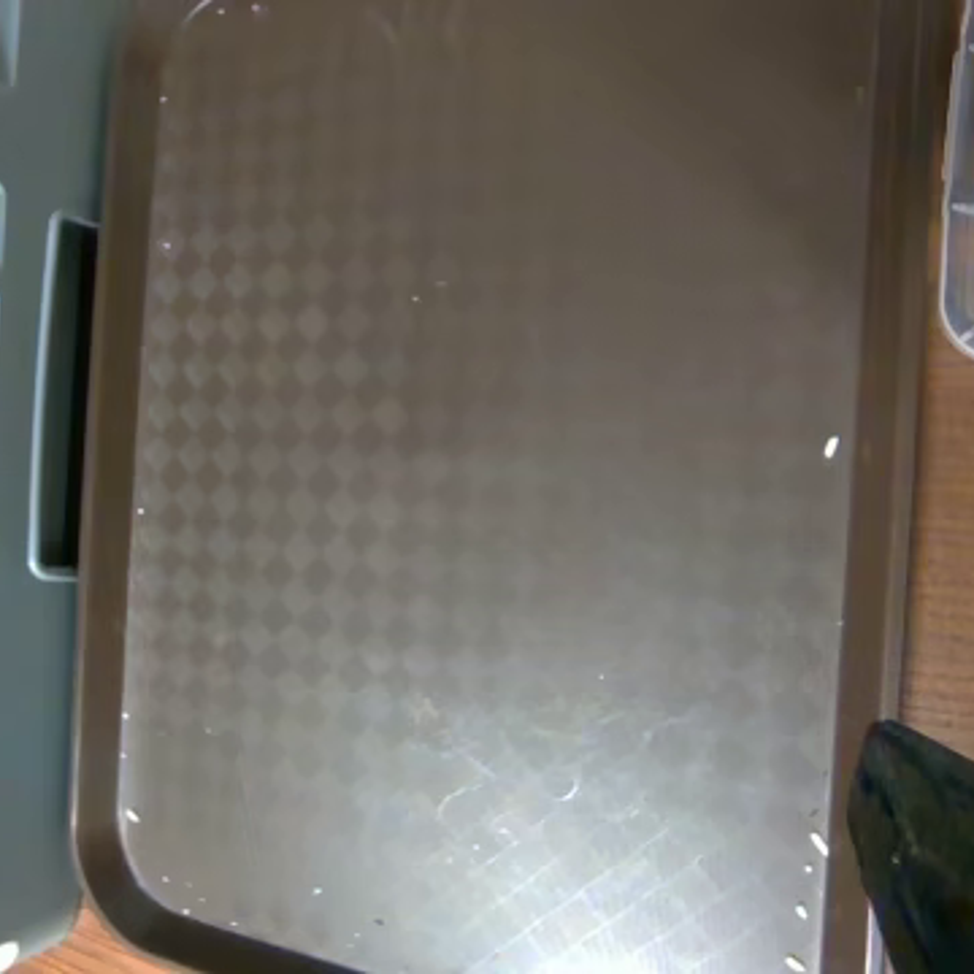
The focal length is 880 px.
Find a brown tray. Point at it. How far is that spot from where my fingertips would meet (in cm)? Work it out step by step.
Where the fingertips would meet: at (398, 805), depth ≈ 9.5 cm
Brown tray: at (512, 285), depth ≈ 30.7 cm
Forward = object depth - fingertip depth = 30.7 - 9.5 = 21.2 cm
Right of the fingertips ≈ 4.0 cm
Down from the fingertips ≈ -10.4 cm
Distance = sqrt(forward^2 + right^2 + down^2) = sqrt(21.2^2 + 4.0^2 + (-10.4)^2) = 23.9 cm
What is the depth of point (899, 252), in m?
0.258
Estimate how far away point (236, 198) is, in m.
0.355
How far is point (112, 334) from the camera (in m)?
0.371
